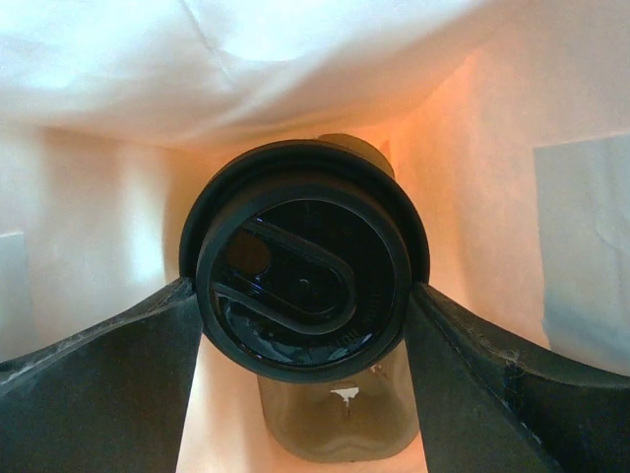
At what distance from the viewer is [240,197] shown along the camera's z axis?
12.9 cm

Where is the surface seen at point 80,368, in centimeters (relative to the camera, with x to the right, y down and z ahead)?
(-4.0, 2.3, 7.2)

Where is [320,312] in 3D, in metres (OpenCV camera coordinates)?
(0.002, 0.024, 0.136)

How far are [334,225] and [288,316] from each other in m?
0.03

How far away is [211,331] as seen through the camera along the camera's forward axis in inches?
5.41

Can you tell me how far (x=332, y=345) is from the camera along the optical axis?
140 millimetres

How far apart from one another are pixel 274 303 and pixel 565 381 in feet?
0.29

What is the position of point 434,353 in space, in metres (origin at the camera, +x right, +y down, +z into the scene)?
(0.031, 0.030, 0.110)

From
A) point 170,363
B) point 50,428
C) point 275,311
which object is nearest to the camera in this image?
point 50,428

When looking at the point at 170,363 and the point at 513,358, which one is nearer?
the point at 513,358

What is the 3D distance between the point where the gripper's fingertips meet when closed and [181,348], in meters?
0.05

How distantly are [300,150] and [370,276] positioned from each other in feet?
0.15

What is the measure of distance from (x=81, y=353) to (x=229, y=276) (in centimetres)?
5.7

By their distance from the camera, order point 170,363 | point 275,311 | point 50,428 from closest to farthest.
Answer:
point 50,428 → point 170,363 → point 275,311

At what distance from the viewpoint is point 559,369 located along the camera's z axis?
2.85 inches

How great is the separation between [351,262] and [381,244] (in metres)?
0.01

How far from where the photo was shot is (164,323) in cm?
10.8

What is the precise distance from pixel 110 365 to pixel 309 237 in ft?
0.23

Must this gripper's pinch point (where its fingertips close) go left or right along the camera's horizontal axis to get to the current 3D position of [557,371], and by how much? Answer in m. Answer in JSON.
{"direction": "right", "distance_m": 0.045}

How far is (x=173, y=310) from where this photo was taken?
115 mm

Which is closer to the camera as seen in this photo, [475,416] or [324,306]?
[475,416]

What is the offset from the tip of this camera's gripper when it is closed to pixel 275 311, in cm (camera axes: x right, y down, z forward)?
(-0.8, 0.6, -1.4)

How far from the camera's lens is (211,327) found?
5.37 inches

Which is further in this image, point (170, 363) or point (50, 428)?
point (170, 363)

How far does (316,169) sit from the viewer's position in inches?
5.24

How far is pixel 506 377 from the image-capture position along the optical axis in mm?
71

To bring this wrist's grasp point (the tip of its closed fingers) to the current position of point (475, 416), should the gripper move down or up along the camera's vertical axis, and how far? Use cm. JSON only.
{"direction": "down", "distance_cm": 1.7}
